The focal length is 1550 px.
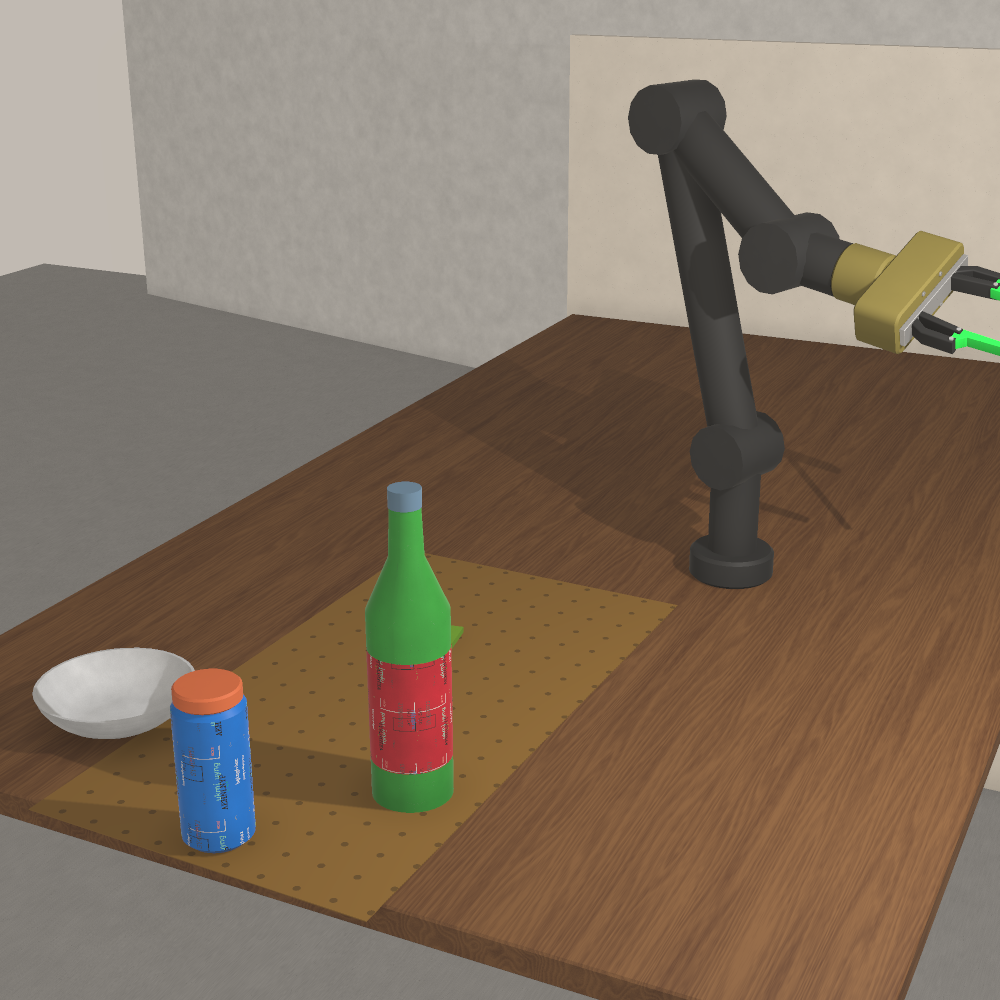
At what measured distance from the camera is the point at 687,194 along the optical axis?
5.816 ft

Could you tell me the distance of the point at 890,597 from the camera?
184.2 centimetres

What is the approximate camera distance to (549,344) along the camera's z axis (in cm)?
290.0

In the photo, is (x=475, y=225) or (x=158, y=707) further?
(x=475, y=225)

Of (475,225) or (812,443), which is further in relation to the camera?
(475,225)

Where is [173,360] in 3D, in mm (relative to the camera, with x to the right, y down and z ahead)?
(-1248, -533, 5937)

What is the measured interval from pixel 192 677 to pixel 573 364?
1547mm

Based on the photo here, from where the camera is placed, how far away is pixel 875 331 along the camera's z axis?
1.596 meters

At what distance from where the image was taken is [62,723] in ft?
4.908

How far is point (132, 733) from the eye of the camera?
1.511 metres

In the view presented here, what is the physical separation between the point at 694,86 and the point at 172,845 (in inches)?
39.82

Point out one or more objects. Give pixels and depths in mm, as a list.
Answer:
- bottle (409,668): 1357 mm

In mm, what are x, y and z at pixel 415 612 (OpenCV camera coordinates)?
(-73, 97, 1344)

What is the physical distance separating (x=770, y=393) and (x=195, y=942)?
133.6 cm

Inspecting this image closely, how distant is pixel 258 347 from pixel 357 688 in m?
4.613

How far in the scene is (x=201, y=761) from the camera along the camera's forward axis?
1311 mm

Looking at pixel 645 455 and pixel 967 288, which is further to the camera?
pixel 645 455

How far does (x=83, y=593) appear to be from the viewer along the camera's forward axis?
73.34 inches
